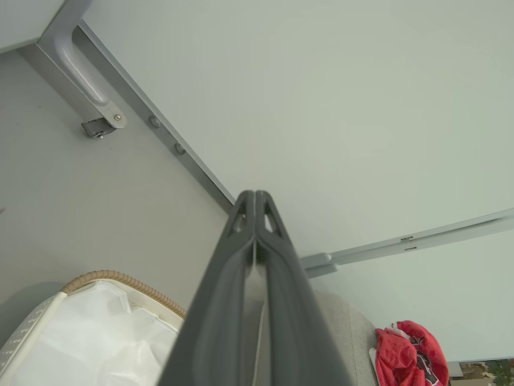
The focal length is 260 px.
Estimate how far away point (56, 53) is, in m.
0.452
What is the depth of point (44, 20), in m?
0.406
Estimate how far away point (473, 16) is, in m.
0.418
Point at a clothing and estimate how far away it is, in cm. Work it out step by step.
Position in the image: (410, 354)
Opposite edges: (375, 353), (443, 353)
Apparent size = 443 - 375 = 68 px
Real size ≈ 13.9 cm
Distance from the camera = focal length · real size / apparent size = 260 · 13.9 / 68 = 53.1 cm
